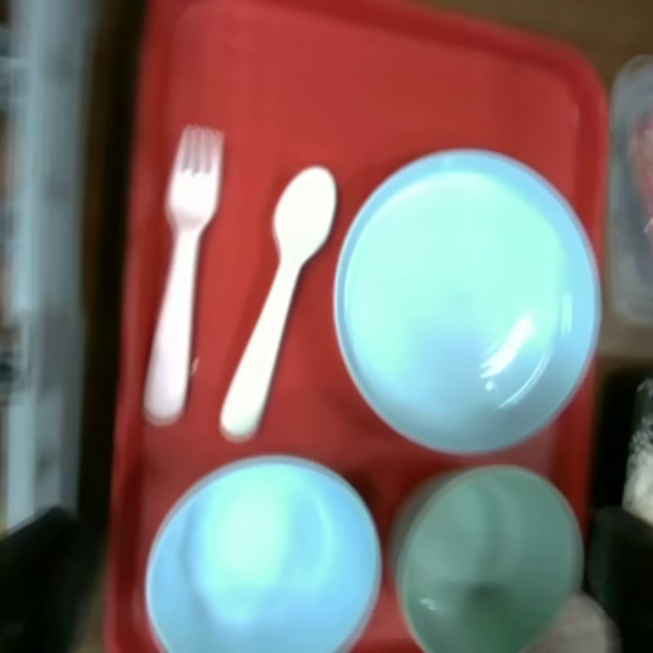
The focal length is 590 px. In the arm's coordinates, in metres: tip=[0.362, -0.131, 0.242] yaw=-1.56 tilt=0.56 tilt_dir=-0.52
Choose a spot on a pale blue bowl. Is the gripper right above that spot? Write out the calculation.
Pale blue bowl: pixel (465, 280)
Spot straight below the gripper: (205, 395)
Gap right in the image: about 0.161 m
Gap up in the image: about 0.072 m
Image right, in the arm's axes = (cos(yaw), sin(yaw)) = (cos(-1.56), sin(-1.56)) = (0.011, -1.000)
Image up, in the arm's axes = (-sin(yaw), cos(yaw)) = (1.000, 0.011)
Move = gap right * image right + gap up * image up = 0.161 * (0.011, -1.000) + 0.072 * (1.000, 0.011) = (0.074, -0.160) m
Goal = tip + move = (0.362, -0.131) + (0.074, -0.160) = (0.436, -0.291) m
Length of the move = sqrt(0.074^2 + (-0.160)^2) = 0.176 m
Lined up (within 0.02 m)? 0.176 >= 0.02, so no
